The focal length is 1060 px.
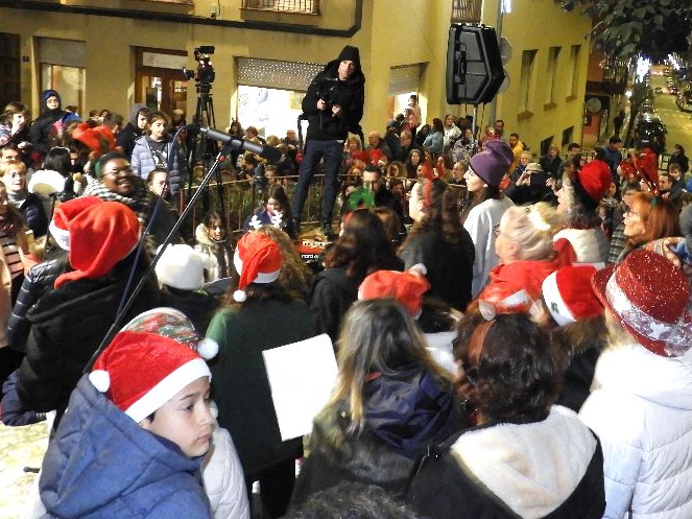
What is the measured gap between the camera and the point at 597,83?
3856 centimetres

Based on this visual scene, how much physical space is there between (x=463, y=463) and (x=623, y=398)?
71 centimetres

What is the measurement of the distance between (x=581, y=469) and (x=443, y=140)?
53.6ft

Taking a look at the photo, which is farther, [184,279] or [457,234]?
[457,234]

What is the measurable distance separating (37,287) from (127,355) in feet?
7.01

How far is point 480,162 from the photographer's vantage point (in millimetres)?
6950

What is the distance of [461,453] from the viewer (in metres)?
2.95

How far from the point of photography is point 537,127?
97.5ft

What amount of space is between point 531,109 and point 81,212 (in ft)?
84.6

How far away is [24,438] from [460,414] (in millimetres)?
3089

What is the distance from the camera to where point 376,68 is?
2037cm

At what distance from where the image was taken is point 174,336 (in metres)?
3.09

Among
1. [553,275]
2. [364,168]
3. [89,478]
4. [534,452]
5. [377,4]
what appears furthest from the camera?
[377,4]

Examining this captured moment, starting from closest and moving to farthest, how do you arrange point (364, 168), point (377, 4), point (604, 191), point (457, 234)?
1. point (457, 234)
2. point (604, 191)
3. point (364, 168)
4. point (377, 4)

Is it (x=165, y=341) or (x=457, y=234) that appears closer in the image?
(x=165, y=341)

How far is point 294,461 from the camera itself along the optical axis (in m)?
4.52

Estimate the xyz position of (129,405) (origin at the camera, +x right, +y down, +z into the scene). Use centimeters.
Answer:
(-54, 37, 267)

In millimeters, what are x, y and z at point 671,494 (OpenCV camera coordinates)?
(1036, 748, 3416)

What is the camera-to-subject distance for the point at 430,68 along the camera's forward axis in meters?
22.7

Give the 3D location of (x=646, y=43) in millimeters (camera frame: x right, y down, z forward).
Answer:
(2995, -2153, 10689)

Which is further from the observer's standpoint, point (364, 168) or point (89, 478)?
point (364, 168)

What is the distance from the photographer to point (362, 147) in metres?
16.0

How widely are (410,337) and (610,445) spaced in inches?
28.7
